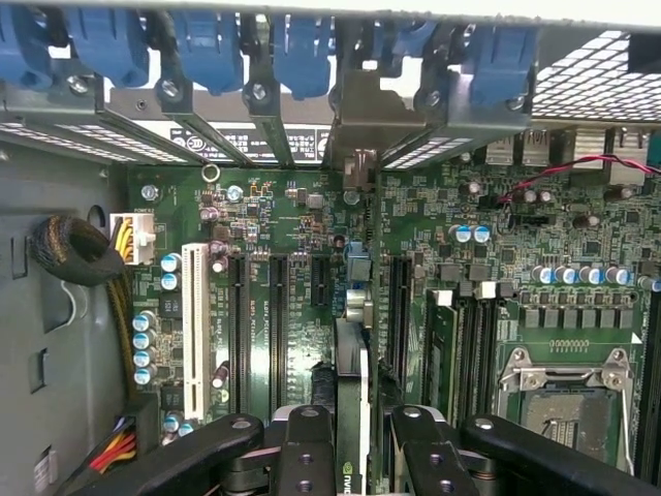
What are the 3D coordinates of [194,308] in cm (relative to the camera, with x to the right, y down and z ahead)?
(-6.5, 2.7, 19.6)

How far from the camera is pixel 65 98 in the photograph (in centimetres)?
9.1

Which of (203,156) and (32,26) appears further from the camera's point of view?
(203,156)

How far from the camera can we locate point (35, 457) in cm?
14.6

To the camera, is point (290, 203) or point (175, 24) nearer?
point (175, 24)

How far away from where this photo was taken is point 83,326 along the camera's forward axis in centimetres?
17.5

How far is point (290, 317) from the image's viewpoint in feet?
0.69

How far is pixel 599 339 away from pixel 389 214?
134 millimetres

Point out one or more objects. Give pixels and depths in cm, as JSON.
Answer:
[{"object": "motherboard", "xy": [298, 221], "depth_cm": 20.5}, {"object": "CPU socket", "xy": [567, 398], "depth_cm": 22.0}, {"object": "gpu", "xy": [351, 412], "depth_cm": 13.3}]

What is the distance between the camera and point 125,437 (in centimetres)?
18.3

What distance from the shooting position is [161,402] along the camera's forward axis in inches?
8.13

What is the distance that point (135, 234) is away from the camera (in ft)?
0.59

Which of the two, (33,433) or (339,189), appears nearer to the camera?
(33,433)

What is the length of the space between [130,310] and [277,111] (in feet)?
0.50

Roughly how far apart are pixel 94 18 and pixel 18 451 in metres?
0.14

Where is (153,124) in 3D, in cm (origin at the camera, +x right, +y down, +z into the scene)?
(-5.0, -3.6, 11.4)

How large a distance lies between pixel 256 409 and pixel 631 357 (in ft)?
0.68

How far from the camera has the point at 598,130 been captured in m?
0.18
